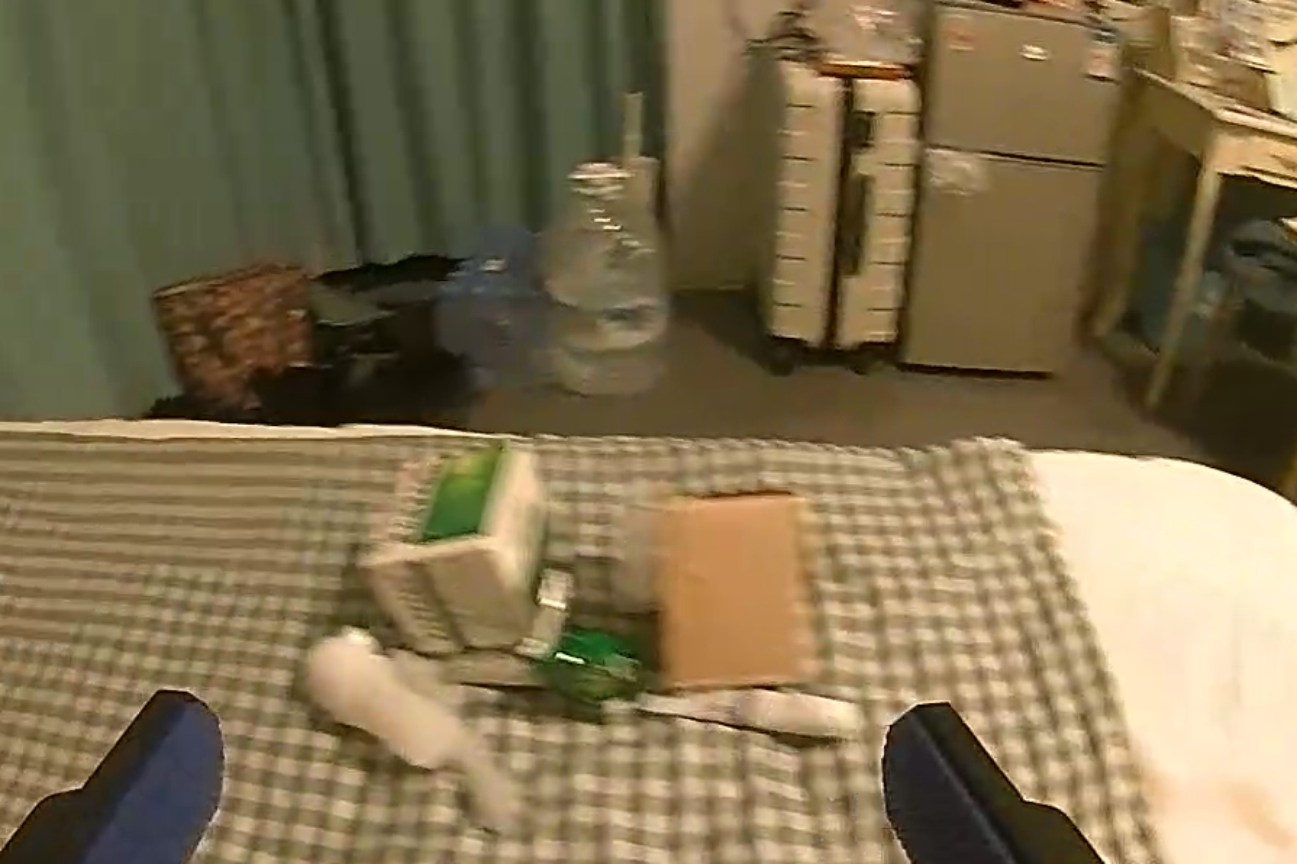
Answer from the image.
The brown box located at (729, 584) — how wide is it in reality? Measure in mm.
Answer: Probably around 76 millimetres.
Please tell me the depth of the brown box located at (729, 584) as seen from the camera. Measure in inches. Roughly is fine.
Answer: It's about 18 inches away.
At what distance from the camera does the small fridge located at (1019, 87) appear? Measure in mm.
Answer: 1428 millimetres.
